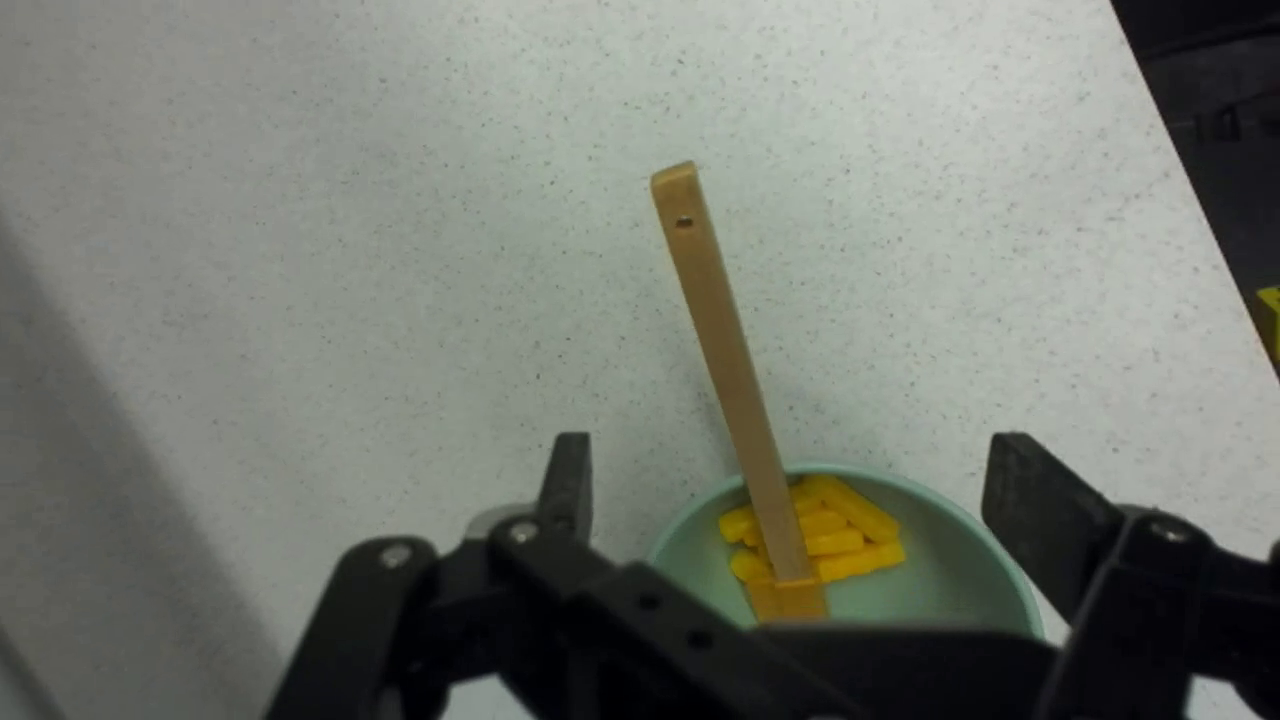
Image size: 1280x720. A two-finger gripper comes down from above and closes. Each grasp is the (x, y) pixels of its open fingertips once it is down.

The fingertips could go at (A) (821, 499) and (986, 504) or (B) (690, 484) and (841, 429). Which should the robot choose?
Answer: B

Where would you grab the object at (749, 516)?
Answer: [[720, 462], [811, 453]]

